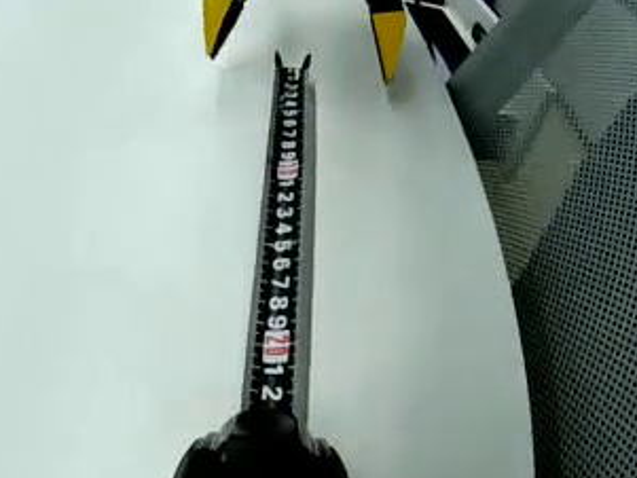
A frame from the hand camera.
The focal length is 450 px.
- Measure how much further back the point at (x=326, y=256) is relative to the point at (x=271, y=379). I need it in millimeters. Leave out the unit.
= 47
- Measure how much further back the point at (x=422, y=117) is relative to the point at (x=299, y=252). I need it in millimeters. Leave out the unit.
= 95
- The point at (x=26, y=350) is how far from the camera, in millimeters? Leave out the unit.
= 166
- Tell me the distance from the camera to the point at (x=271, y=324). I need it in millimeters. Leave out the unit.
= 184
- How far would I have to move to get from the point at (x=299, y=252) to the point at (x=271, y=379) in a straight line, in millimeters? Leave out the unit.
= 62
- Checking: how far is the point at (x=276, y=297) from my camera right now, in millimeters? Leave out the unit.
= 193
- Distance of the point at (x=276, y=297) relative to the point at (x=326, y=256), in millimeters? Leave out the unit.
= 36
